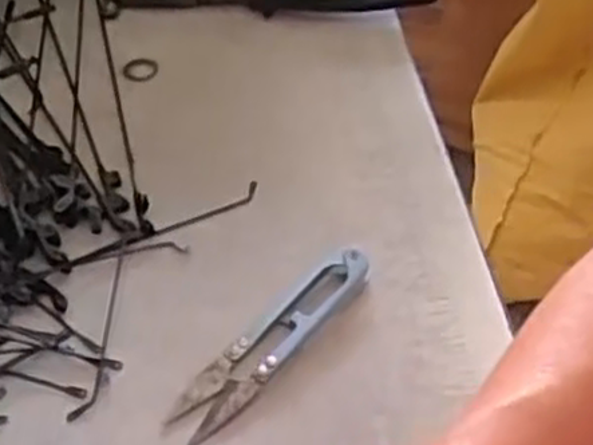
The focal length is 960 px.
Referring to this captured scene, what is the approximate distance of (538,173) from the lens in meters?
1.189

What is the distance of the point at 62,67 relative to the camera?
48.6cm

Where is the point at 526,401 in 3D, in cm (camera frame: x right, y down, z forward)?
(6.8, 5.2, 29.1)

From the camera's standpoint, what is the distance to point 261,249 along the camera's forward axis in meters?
0.415

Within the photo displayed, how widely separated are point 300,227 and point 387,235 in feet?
0.126

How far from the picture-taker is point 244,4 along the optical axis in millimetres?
521

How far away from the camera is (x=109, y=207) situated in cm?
42.5

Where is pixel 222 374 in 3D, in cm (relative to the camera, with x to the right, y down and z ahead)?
(-2.8, 5.7, 37.3)

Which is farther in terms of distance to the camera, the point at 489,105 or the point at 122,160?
the point at 489,105

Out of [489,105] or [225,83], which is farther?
[489,105]

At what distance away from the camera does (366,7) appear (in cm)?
51.3

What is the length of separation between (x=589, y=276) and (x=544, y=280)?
944 mm

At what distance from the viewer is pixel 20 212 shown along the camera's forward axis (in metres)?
0.414

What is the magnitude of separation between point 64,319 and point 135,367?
38 mm

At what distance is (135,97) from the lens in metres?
0.483

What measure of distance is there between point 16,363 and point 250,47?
0.213m

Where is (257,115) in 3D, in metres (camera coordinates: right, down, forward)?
(-0.019, -0.053, 0.474)

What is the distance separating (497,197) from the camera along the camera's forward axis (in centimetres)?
125.3

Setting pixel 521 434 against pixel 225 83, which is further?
pixel 225 83

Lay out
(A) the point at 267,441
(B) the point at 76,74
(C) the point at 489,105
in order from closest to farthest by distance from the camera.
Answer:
1. (A) the point at 267,441
2. (B) the point at 76,74
3. (C) the point at 489,105

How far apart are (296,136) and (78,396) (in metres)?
0.167

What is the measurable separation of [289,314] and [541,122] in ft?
3.106

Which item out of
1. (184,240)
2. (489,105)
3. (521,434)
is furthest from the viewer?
(489,105)
